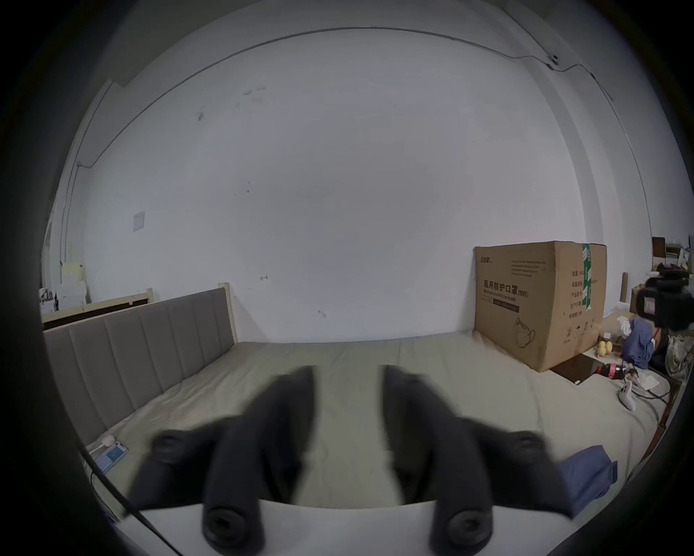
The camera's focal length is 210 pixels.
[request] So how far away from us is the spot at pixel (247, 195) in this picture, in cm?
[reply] Around 112.2 centimetres.
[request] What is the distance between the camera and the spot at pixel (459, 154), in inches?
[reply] 40.0 inches.
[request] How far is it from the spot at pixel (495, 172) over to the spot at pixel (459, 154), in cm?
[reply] Best guess: 27.8 centimetres.
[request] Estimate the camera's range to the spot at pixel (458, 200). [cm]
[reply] Roughly 105.3 centimetres.
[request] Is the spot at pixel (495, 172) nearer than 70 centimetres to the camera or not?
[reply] nope
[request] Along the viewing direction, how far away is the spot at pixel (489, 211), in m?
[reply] The spot at pixel (489, 211) sits about 1.043 metres away.
